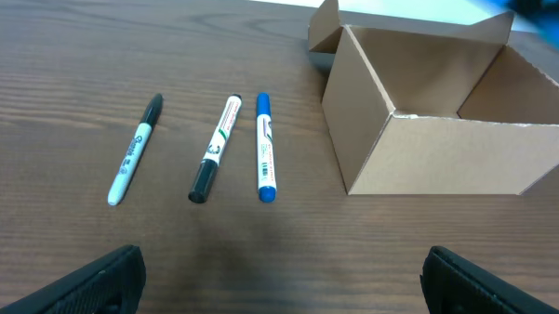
From the lens, the point at (x=311, y=216) is about 26.2 cm away.
The distance from the point at (x=149, y=110) to the point at (x=149, y=152) is 5.1 cm.
From where the picture was taken, the point at (x=149, y=110) is about 30.7 cm away.
The Euclidean distance from the point at (x=433, y=48) to the point at (x=95, y=3) measures 48.7 cm.
